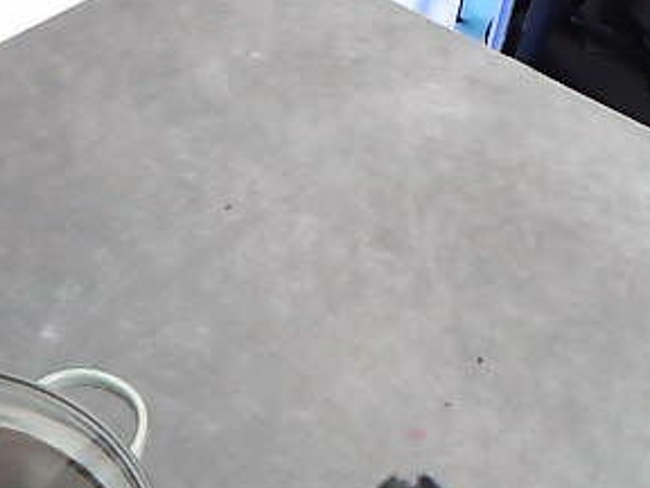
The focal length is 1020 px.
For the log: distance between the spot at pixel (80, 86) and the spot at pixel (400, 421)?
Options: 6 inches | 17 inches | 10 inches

17 inches

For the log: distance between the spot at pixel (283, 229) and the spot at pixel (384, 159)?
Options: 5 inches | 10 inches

5 inches

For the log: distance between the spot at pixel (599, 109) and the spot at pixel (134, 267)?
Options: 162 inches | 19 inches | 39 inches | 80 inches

19 inches

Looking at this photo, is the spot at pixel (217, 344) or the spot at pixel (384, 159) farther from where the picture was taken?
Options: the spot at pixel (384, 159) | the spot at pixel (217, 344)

the spot at pixel (384, 159)

